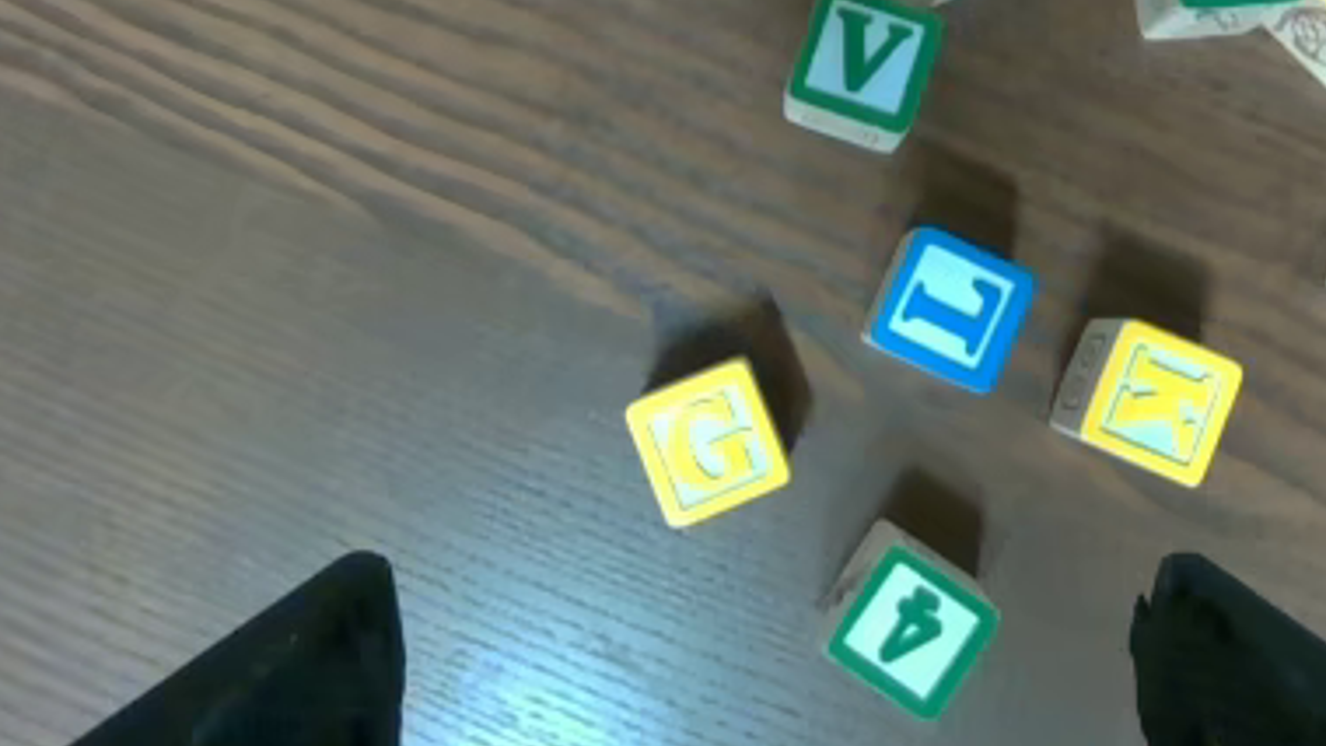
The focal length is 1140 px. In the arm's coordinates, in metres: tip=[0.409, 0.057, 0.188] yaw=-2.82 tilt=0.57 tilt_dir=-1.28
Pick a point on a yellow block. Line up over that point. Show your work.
Yellow block: at (708, 446)
Spot straight below the gripper: (742, 450)
Offset right in the image ≈ -0.007 m
Offset up in the image ≈ 0.000 m
Image right, in the arm's axes = (cos(yaw), sin(yaw)) = (cos(-2.82), sin(-2.82)) = (-0.949, -0.316)
Image up, in the arm's axes = (-sin(yaw), cos(yaw)) = (0.316, -0.949)
Move = offset right × image right + offset up × image up = -0.007 × (-0.949, -0.316) + 0.000 × (0.316, -0.949) = (0.007, 0.002) m
Goal = tip + move = (0.409, 0.057) + (0.007, 0.002) = (0.416, 0.059) m
Length of the move = √(0.007² + 0.002²) = 0.007 m
Lined up to begin with (within 0.02 m)? 0.007 < 0.02, so yes
